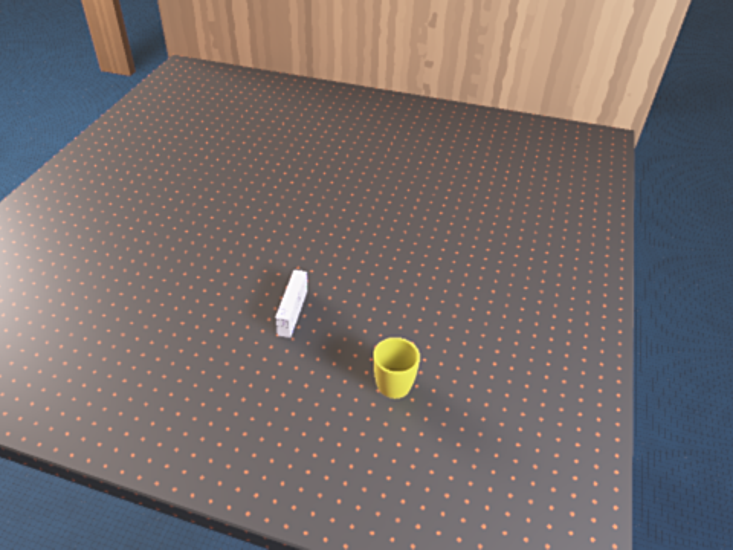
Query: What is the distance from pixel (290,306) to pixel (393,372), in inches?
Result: approximately 6.1 in
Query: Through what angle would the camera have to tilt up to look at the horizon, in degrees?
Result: approximately 44 degrees
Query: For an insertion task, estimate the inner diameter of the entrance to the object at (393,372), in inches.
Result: approximately 1.7 in
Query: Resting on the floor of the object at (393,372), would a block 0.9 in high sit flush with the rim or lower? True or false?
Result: true
